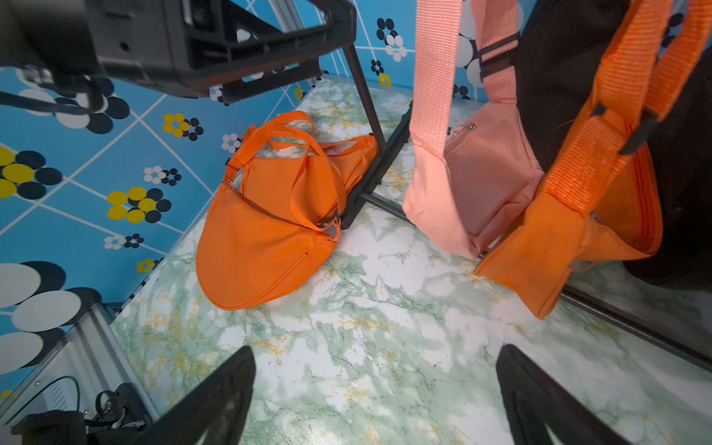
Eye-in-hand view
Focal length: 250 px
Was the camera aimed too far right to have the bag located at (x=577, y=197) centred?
No.
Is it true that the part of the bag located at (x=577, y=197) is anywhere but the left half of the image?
Yes.
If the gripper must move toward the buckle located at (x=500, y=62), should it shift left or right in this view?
Right.
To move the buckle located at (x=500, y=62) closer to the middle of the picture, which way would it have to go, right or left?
Left.
